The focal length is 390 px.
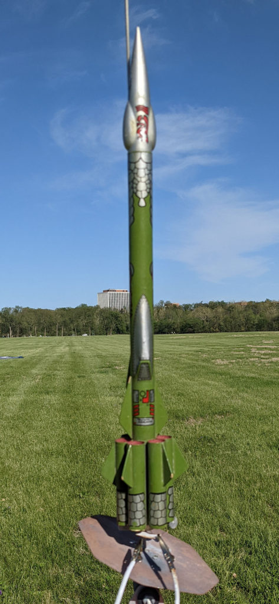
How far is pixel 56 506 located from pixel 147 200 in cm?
375

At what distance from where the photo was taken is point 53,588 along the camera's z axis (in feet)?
10.8

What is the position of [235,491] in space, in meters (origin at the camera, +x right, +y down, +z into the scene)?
(1.16, 2.29, 4.75)

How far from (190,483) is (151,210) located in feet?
12.4

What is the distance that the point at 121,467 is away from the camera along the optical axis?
101 inches

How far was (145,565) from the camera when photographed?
8.88 ft

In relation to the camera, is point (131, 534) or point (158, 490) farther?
point (131, 534)

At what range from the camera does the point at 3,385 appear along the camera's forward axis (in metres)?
12.6

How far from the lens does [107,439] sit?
6.77 metres

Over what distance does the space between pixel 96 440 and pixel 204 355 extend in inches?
558

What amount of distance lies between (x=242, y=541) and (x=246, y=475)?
1459 mm

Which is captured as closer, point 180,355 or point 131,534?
point 131,534

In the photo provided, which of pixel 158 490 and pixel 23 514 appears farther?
pixel 23 514

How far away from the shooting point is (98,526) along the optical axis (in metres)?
3.12

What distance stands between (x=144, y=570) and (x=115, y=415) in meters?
5.74

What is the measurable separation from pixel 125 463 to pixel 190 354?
64.4 feet

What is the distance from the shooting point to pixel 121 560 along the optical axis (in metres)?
2.76

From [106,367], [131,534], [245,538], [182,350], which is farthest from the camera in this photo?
[182,350]

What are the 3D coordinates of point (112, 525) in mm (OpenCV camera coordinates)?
(-218, 1796, 3160)

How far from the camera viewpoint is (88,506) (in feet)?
14.8

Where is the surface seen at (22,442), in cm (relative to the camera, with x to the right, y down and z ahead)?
(-204, 244, 682)

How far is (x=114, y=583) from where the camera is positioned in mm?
3395

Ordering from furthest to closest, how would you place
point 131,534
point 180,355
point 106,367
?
point 180,355 > point 106,367 > point 131,534
